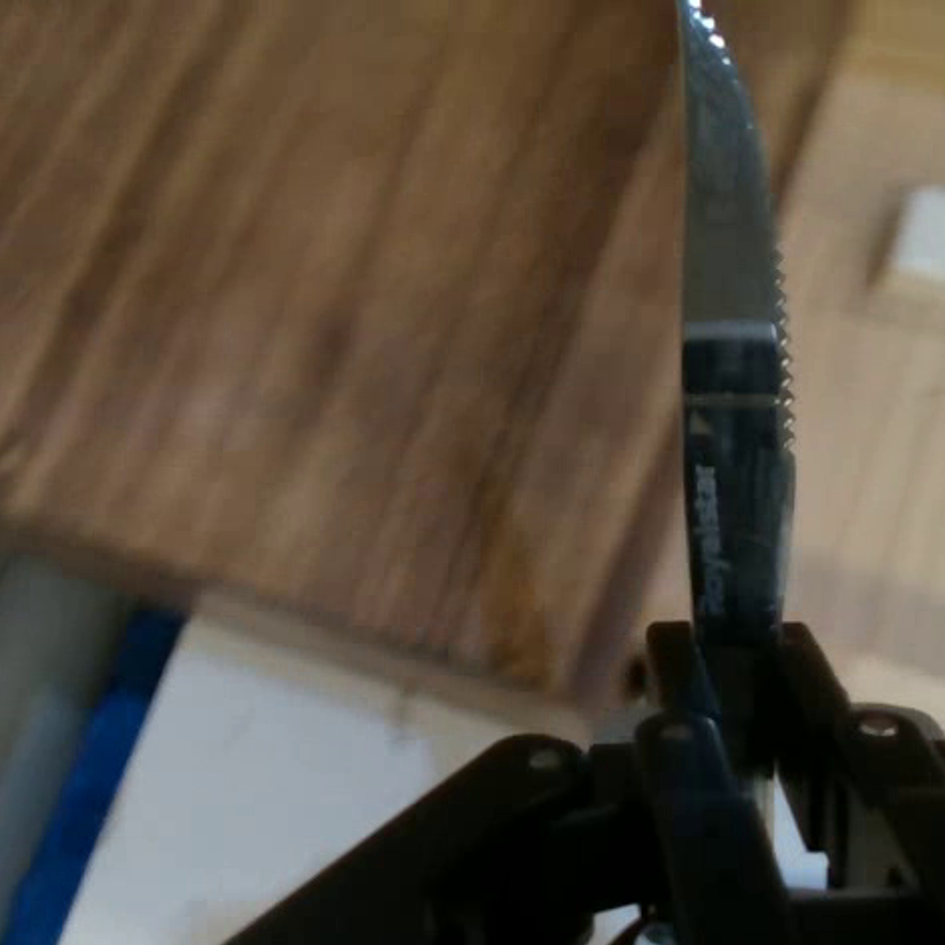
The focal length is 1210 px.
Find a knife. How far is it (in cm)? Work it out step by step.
Pixel: (738, 463)
Edge pixels: (682, 325), (785, 322)
Span in the image = sqrt((785 - 682)^2 + (325 - 322)^2) = 103 px
Real span: about 1.4 cm
Distance = focal length * real span / span in the image = 1210 * 1.4 / 103 = 16.4 cm
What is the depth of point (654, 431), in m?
0.38
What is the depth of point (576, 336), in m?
0.39
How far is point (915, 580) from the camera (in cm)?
47.1
